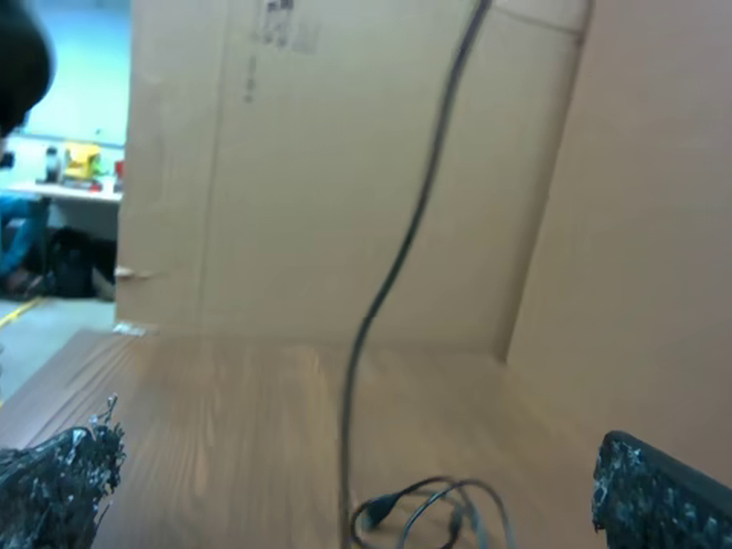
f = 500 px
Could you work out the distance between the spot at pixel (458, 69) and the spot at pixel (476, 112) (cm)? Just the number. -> 8.7
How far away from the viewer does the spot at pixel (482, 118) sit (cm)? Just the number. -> 96.5
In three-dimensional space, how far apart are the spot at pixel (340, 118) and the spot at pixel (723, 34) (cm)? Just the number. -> 57.0
